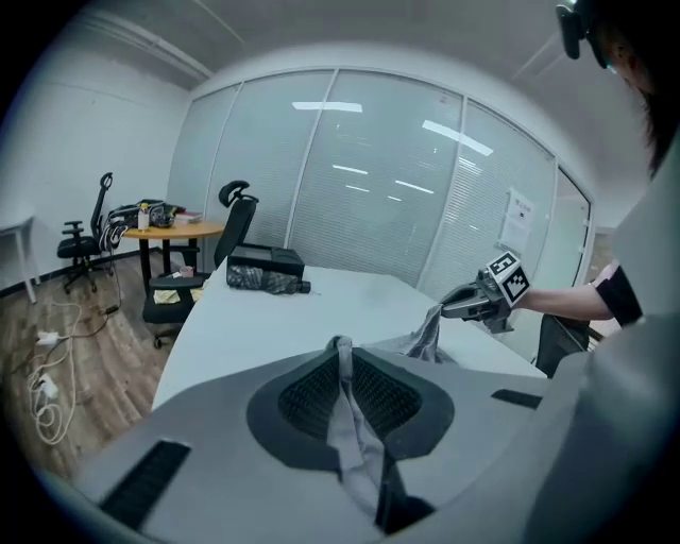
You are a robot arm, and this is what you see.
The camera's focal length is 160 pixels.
Of the point at <257, 275> and the point at <248, 166>, the shallower in depth is the point at <257, 275>.
The point at <404, 158> lies at roughly 95.5 cm from the camera.
Looking at the point at <394, 128> and the point at <267, 160>, what sits nearer the lens is the point at <394, 128>.
The z-distance from the camera to the point at <322, 147> is 103.1 cm.
As the crow flies, the point at <404, 158> to the point at <248, 166> is 129.5 cm.
The z-distance from the camera to the point at <432, 141> is 87.9 cm.
